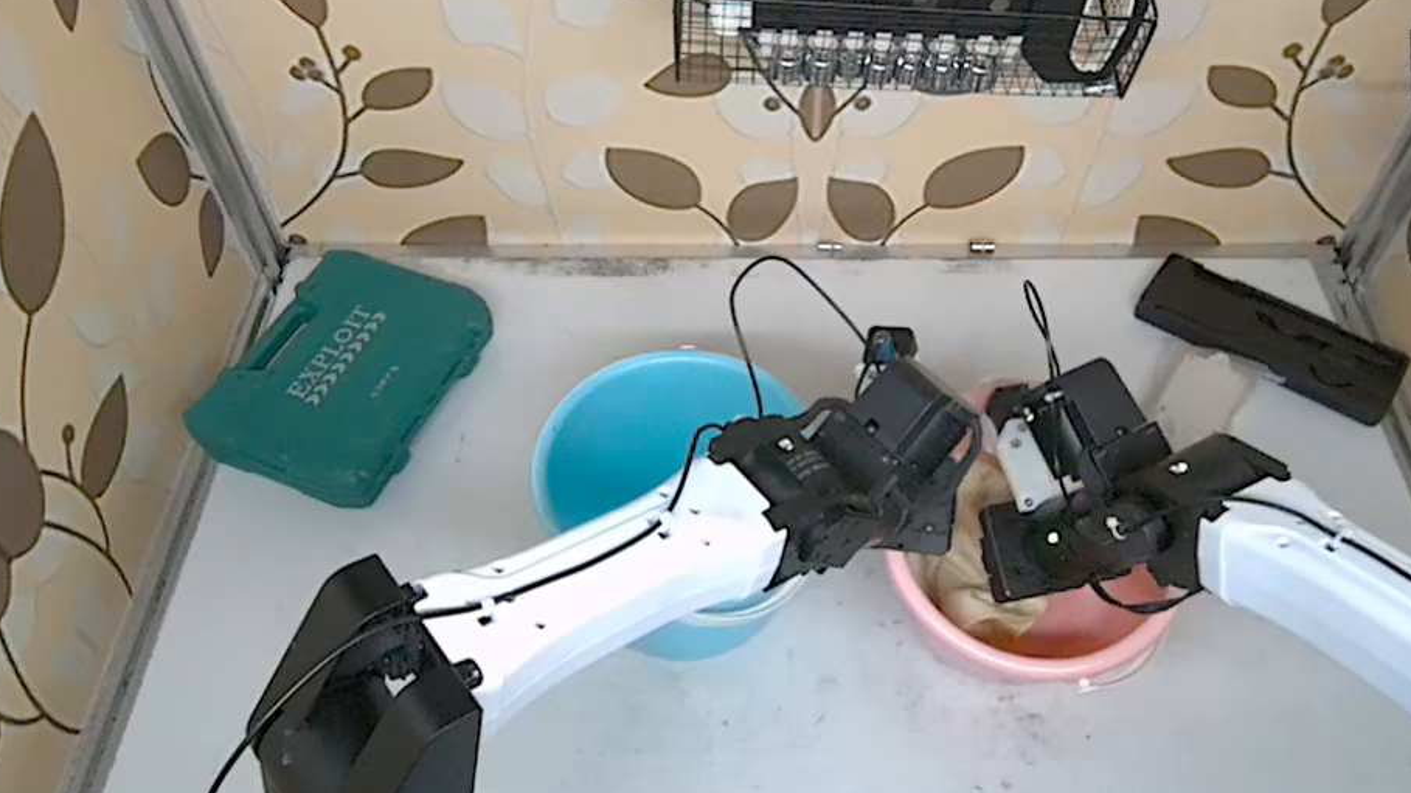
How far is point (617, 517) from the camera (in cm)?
54.3
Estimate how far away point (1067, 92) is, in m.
0.908
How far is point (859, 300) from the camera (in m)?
0.727
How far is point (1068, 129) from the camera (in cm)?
113.8
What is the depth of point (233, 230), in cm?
120.8
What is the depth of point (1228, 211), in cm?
122.5
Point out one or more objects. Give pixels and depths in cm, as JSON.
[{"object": "black socket set holder", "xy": [1067, 8], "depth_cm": 84.6}, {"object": "green tool case", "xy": [337, 388], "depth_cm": 104.4}, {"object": "black plastic tray", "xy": [1355, 376], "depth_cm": 109.3}]
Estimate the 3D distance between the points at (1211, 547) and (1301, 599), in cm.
5.1
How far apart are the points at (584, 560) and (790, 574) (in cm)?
11.9
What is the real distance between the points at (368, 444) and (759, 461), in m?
0.553
